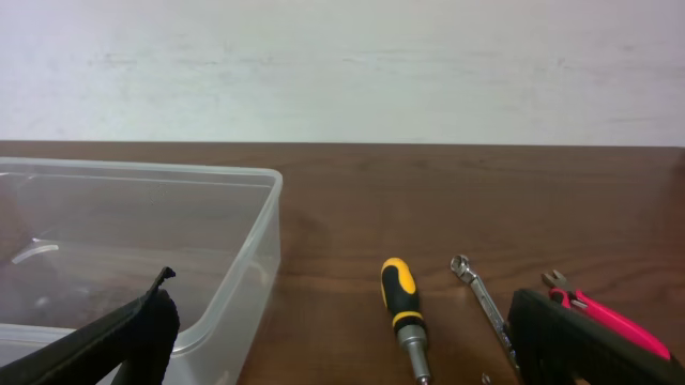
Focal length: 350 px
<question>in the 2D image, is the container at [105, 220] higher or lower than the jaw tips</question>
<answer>higher</answer>
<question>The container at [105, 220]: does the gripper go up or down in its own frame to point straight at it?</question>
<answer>down</answer>
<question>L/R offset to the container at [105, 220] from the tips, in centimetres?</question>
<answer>left 23.0 centimetres</answer>
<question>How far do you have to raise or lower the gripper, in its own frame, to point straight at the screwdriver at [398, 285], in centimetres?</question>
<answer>down 12.0 centimetres</answer>
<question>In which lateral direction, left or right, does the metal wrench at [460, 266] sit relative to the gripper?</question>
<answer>right</answer>
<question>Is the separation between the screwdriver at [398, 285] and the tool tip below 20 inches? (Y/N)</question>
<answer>Y</answer>
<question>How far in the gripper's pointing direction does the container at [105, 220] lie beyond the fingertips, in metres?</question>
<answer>0.221 metres</answer>
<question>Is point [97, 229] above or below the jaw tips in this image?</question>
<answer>above</answer>
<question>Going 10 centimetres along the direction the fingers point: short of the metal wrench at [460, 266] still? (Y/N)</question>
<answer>Y</answer>
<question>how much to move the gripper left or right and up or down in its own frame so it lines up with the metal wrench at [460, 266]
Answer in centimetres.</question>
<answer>right 11.7 centimetres / down 13.7 centimetres</answer>
